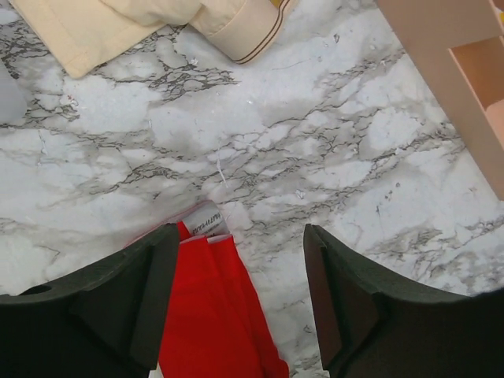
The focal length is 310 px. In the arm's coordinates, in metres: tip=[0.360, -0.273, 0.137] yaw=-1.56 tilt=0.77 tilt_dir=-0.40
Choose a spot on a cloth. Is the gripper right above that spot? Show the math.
Cloth: at (84, 33)
Spot straight below the gripper: (194, 191)
Error right in the image ~ -0.073 m
Error up in the image ~ 0.116 m
Image right, in the arm's axes = (cos(yaw), sin(yaw)) = (cos(-1.56), sin(-1.56)) = (0.011, -1.000)
Image up, in the arm's axes = (-sin(yaw), cos(yaw)) = (1.000, 0.011)
Move = error right * image right + error up * image up = -0.073 * (0.011, -1.000) + 0.116 * (1.000, 0.011) = (0.115, 0.074) m
Goal = tip + move = (0.360, -0.273) + (0.115, 0.074) = (0.475, -0.199) m
Distance to move = sqrt(0.115**2 + 0.074**2) = 0.137 m
Lined up (within 0.02 m)? 0.137 >= 0.02, so no
